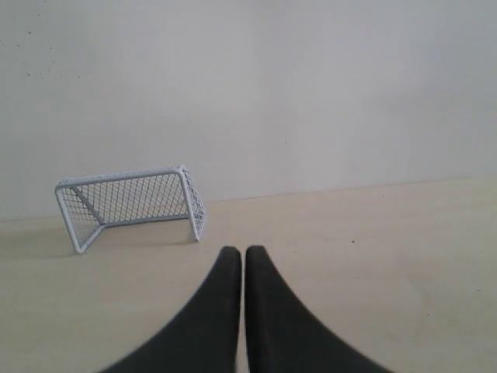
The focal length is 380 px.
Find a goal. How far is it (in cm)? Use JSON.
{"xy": [95, 203], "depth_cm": 70.5}
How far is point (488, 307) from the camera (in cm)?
40.0
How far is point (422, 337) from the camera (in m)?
0.38
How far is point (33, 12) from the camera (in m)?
0.65
